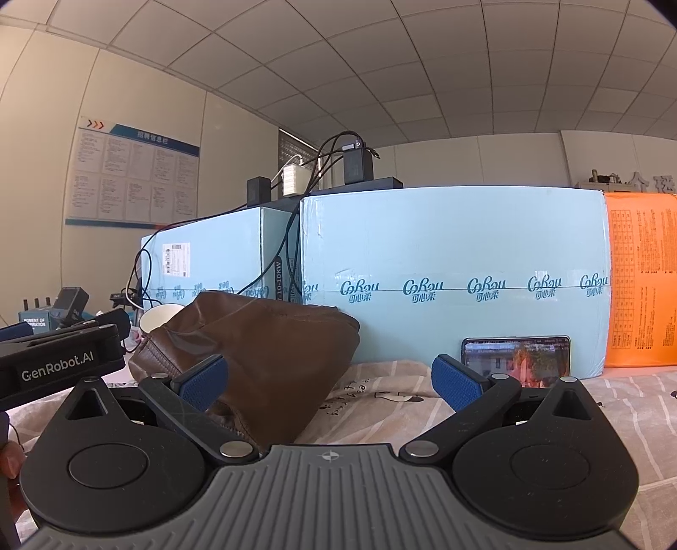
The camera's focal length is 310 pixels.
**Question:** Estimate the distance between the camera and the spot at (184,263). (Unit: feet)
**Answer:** I'd say 2.1 ft.

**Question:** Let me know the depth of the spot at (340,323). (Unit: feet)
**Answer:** The depth is 1.2 ft.

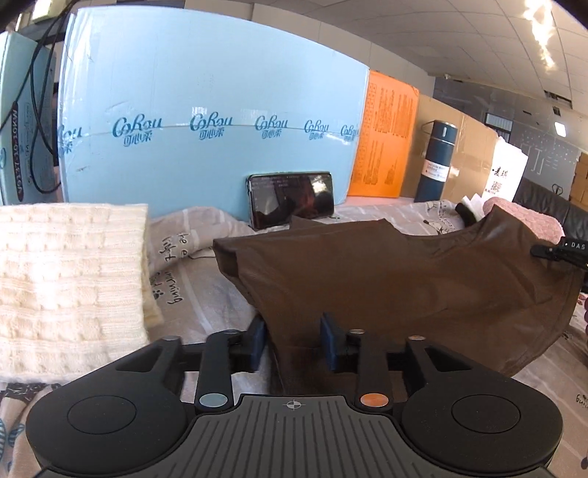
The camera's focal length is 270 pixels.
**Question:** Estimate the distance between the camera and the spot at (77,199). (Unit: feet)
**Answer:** I'd say 0.7 ft.

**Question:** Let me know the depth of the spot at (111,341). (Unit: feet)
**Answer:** The depth is 0.4 ft.

